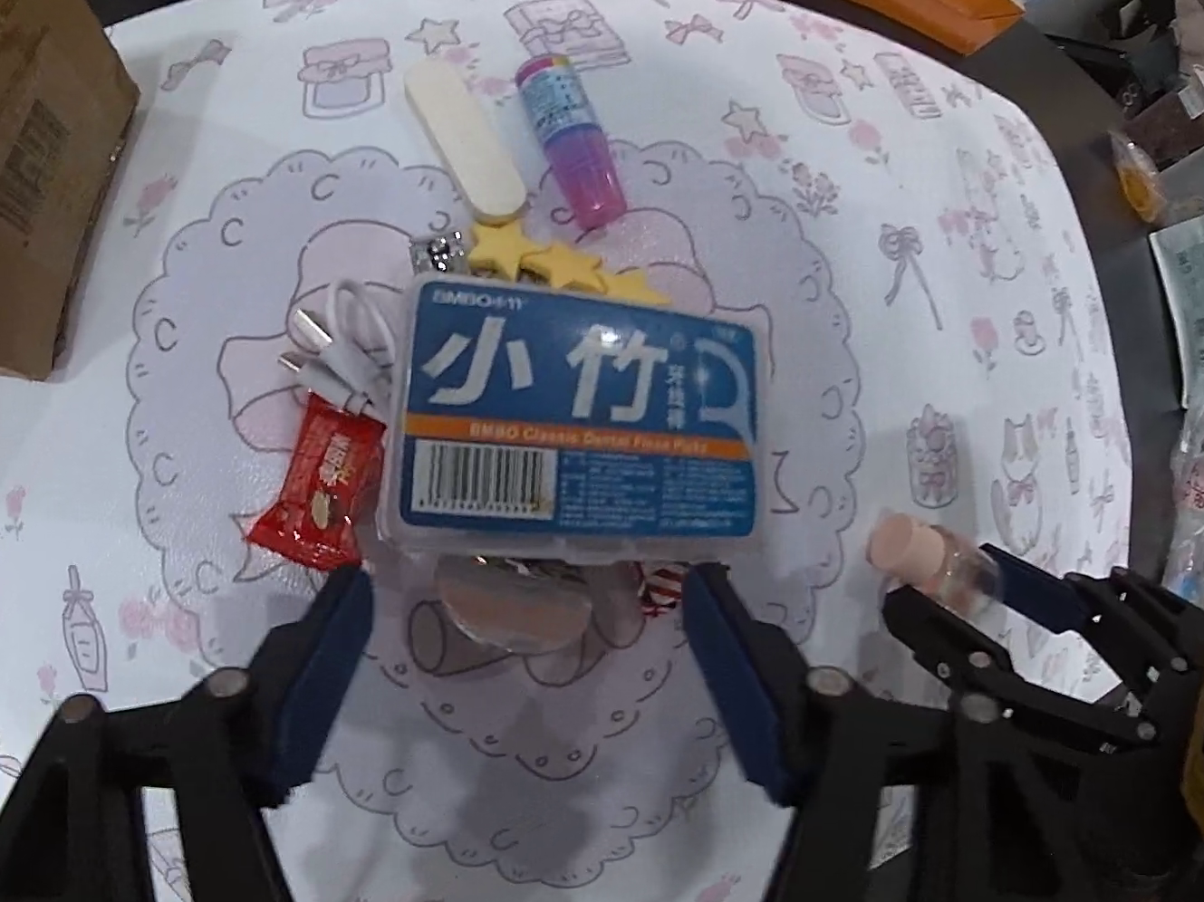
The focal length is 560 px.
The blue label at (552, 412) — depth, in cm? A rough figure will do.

10 centimetres

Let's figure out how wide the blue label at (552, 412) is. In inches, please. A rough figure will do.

2 inches

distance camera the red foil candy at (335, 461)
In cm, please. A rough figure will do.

13 centimetres

